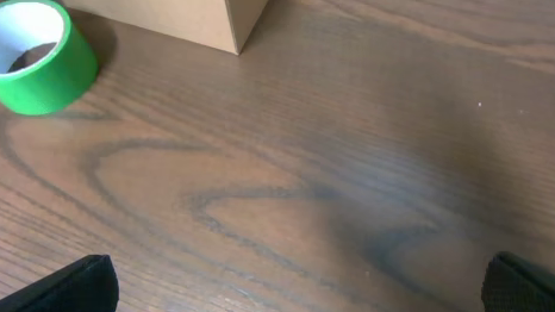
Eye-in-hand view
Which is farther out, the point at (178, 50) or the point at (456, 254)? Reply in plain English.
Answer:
The more distant is the point at (178, 50).
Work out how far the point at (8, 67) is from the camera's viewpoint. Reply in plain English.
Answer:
36.1cm.
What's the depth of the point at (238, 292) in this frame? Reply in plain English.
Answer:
Around 27.2cm.
